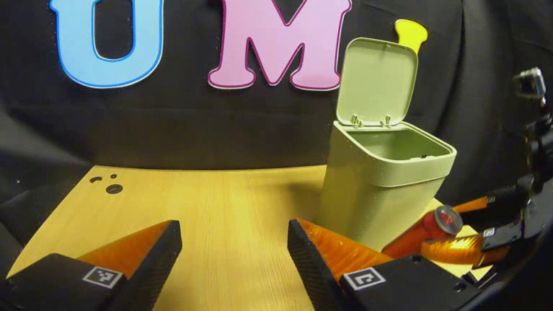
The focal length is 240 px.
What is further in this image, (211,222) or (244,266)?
(211,222)

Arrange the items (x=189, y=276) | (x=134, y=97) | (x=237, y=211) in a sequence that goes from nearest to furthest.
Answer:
(x=189, y=276), (x=134, y=97), (x=237, y=211)

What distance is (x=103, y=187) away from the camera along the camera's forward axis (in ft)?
1.73

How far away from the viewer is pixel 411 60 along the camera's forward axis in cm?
41.2

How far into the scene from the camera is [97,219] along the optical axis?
1.371 ft

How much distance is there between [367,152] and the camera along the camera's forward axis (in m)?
0.32

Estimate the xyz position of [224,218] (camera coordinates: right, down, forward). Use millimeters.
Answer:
(-118, 174, 528)

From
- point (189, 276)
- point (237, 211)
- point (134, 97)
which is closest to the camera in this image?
point (189, 276)

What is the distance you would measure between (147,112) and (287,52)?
0.38 m

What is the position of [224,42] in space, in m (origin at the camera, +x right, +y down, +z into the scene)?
(-0.105, -0.277, 0.433)

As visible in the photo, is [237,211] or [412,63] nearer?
[412,63]

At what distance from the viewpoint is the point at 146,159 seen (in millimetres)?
581

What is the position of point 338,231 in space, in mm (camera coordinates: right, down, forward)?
(123, 168, 413)

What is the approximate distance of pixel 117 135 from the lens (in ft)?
1.65

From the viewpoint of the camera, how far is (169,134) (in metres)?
0.55

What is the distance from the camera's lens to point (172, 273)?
35.6 centimetres

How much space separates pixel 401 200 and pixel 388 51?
32.3cm

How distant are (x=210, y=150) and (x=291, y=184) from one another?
262mm

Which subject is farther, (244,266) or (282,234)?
(282,234)

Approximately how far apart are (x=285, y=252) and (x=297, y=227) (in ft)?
1.15

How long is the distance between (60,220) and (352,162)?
661 millimetres

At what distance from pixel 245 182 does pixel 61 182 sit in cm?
61.7

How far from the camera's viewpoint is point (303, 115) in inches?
24.10
